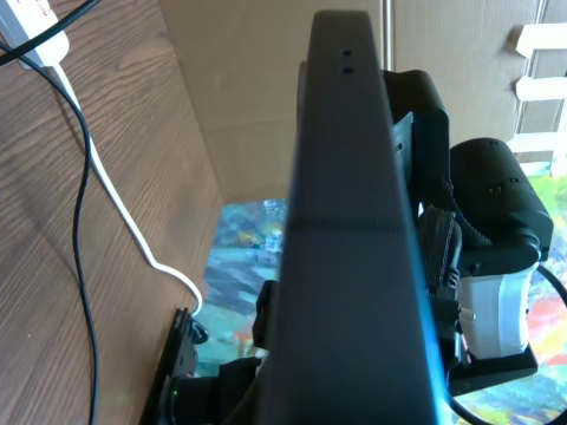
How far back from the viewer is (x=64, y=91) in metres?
0.43

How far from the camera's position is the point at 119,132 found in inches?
21.85

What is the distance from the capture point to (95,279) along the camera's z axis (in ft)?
1.50

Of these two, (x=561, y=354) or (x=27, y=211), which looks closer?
(x=27, y=211)

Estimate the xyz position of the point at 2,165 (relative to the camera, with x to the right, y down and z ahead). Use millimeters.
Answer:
(-245, -41, 353)

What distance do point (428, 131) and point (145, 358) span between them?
0.50 m

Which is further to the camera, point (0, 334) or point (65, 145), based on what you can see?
point (65, 145)

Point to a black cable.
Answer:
(76, 236)

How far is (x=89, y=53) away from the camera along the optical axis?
1.651ft

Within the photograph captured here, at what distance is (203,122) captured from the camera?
2.927 ft

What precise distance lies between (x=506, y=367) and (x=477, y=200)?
22.7cm

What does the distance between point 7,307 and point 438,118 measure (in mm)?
369

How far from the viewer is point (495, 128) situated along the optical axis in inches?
34.35

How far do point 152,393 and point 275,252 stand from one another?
63.2 centimetres

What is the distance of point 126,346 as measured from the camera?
1.653 feet

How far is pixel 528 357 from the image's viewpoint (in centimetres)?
36.1

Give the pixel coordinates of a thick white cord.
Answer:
(105,178)

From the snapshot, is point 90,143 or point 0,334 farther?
point 90,143

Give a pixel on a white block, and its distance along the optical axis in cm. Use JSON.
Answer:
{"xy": [28, 18], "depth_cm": 37.3}

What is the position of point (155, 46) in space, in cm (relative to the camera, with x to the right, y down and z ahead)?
(-22.8, -29.7, 70.3)

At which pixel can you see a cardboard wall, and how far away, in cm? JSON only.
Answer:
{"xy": [241, 106], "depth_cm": 86.7}
